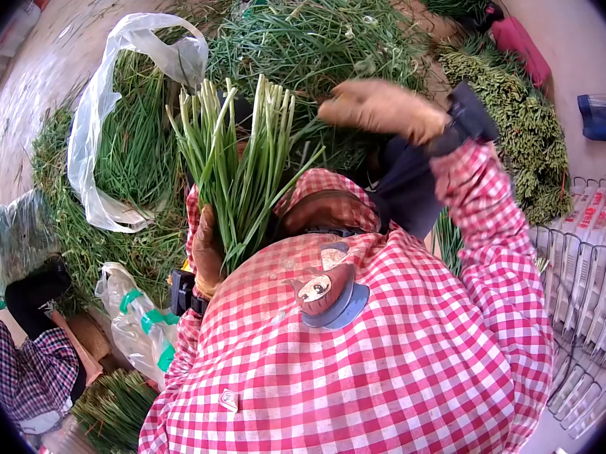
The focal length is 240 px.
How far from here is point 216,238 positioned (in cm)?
29.2

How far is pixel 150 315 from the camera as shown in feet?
1.93

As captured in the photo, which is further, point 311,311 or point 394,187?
point 394,187

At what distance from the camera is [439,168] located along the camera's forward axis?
228 millimetres

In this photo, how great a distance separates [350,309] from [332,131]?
415 millimetres

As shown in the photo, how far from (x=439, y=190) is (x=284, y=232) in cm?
20.9

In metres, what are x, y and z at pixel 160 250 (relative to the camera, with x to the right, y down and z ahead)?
(-0.497, 0.086, 0.706)

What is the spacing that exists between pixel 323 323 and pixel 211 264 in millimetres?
183

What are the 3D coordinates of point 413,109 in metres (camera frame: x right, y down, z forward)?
(0.110, -0.116, 0.193)

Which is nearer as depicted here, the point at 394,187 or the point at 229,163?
the point at 229,163

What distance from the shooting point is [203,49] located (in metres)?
0.41

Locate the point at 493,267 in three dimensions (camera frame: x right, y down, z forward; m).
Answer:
(0.194, 0.043, 0.179)

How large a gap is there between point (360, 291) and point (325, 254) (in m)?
0.05

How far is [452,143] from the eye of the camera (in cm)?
19.2

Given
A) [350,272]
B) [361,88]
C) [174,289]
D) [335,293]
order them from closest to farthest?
1. [335,293]
2. [350,272]
3. [361,88]
4. [174,289]

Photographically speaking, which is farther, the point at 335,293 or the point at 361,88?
the point at 361,88

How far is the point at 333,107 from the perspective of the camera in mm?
229

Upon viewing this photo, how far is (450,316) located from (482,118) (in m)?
0.20

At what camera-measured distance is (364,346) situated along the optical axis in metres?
0.13

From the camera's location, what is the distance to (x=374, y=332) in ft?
0.47

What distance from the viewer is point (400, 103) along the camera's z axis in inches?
7.83

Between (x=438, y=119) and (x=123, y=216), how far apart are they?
0.79m

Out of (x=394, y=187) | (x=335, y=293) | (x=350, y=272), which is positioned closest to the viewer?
(x=335, y=293)
